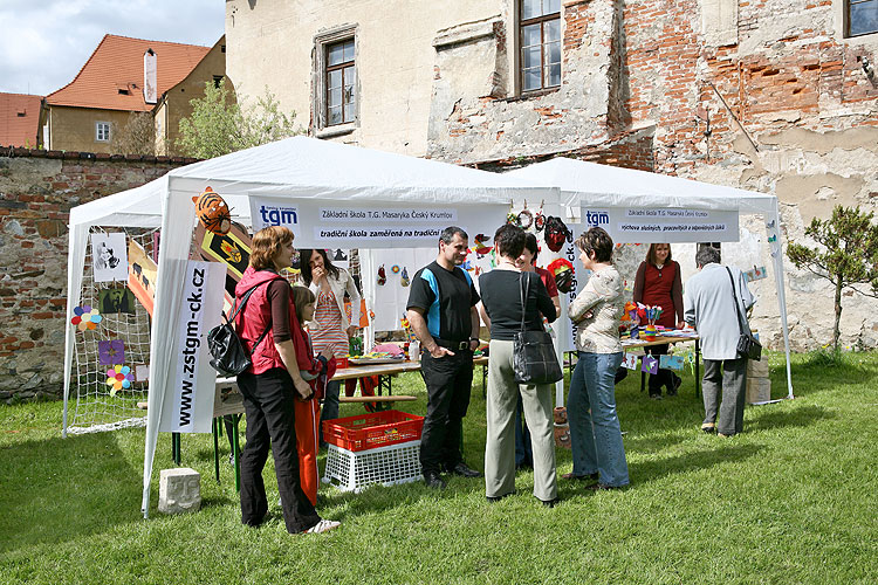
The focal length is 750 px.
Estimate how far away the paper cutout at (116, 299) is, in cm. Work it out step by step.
Edge pixels: (98, 299), (134, 299)
Real size ≈ 34.4 cm
Size in the image = 134 - 98 = 36 px
Distance from the camera = focal length · real size / size in the image = 750 · 34.4 / 36 = 716.7 cm
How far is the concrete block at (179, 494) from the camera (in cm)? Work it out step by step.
Edge pixels: (179, 467), (179, 513)
Real size ≈ 29.4 cm
Size in the image = 513 - 467 = 46 px
Distance from the camera = focal length · real size / size in the image = 750 · 29.4 / 46 = 479.3 cm
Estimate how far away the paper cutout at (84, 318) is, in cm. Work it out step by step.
Edge pixels: (71, 318), (102, 318)
Real size ≈ 29.3 cm
Size in the image = 102 - 71 = 31 px
Distance from the camera = focal length · real size / size in the image = 750 · 29.3 / 31 = 708.9 cm
